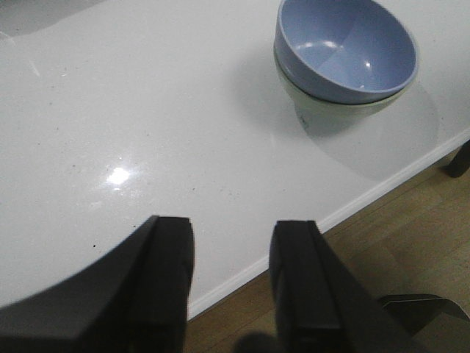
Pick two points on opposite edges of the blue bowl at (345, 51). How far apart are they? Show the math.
Actual size ~ 13.0 cm
Opposite edges: (275, 52), (416, 52)
Apparent size = 416 - 275 = 141 px
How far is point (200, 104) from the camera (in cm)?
38.7
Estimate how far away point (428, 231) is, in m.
1.07
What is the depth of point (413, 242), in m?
1.06
